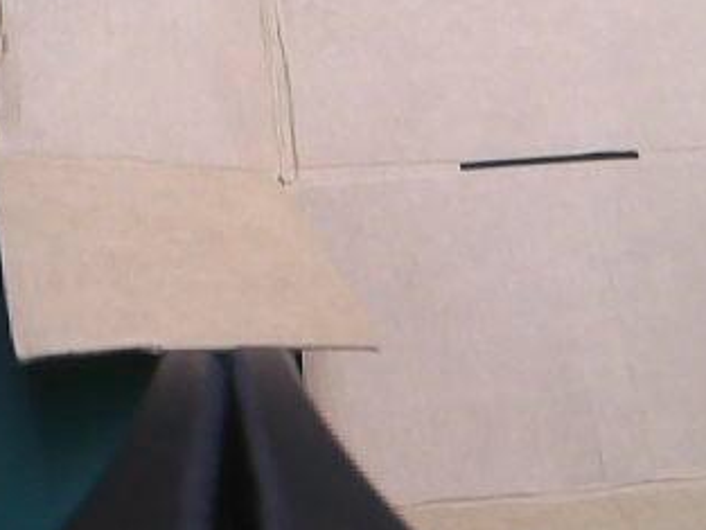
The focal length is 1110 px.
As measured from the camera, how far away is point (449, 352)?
35.3 centimetres

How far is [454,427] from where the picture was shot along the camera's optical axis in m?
0.347

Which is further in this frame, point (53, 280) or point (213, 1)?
point (213, 1)

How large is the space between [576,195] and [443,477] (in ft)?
0.337

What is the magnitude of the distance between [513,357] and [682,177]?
0.284 ft

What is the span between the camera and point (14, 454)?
12.81 inches

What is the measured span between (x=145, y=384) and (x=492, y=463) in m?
0.105

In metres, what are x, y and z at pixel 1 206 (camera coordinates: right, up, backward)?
(-0.098, 0.016, -0.304)

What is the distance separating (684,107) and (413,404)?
0.141 metres

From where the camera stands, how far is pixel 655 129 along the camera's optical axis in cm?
38.8

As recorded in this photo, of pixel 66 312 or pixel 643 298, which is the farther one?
pixel 643 298

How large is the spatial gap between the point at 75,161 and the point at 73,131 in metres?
0.018

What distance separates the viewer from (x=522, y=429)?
1.146 ft

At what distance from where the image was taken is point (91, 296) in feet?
0.901

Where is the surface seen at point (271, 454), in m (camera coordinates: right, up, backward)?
(-0.007, -0.016, -0.095)

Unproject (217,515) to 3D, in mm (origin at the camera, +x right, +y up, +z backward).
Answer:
(-11, -21, -94)

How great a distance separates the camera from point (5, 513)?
32.1cm

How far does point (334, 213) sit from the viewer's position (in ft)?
1.190

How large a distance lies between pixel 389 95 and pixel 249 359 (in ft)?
0.902

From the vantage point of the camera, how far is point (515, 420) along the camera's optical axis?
350 mm
